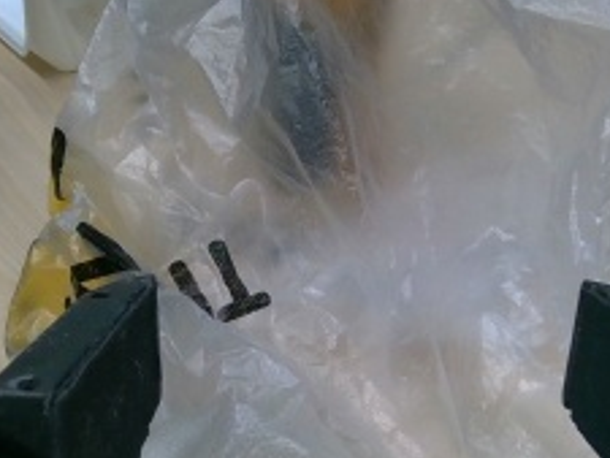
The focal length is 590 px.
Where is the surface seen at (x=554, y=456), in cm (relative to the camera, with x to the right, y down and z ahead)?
(8.1, 7.4, 18.7)

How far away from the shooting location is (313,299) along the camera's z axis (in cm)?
23.3

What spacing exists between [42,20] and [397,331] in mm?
275

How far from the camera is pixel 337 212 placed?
24.7 cm

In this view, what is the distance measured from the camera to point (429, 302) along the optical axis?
228 mm

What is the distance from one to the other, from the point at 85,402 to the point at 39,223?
23.8 centimetres

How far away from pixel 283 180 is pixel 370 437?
108mm

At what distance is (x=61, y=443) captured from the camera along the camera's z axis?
6.4 cm

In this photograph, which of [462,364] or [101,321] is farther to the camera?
[462,364]

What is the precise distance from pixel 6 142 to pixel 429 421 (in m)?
0.276

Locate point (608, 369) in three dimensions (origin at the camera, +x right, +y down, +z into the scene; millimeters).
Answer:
(44, 21, 85)

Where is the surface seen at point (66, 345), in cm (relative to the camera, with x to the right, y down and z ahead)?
(-3.1, 1.5, 7.5)

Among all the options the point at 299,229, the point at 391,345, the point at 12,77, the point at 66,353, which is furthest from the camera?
the point at 12,77

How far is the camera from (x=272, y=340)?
0.222 m

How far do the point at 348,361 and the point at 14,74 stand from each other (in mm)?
308

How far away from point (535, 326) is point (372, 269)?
0.216ft

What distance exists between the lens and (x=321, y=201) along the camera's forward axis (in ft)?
0.809

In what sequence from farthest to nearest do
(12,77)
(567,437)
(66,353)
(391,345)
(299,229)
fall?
1. (12,77)
2. (299,229)
3. (391,345)
4. (567,437)
5. (66,353)

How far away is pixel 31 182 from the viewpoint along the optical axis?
30.7 centimetres

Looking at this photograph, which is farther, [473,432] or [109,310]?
[473,432]

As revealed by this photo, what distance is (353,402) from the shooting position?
20.3 cm

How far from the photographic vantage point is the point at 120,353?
0.081 meters

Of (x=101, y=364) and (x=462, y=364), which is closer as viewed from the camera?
(x=101, y=364)
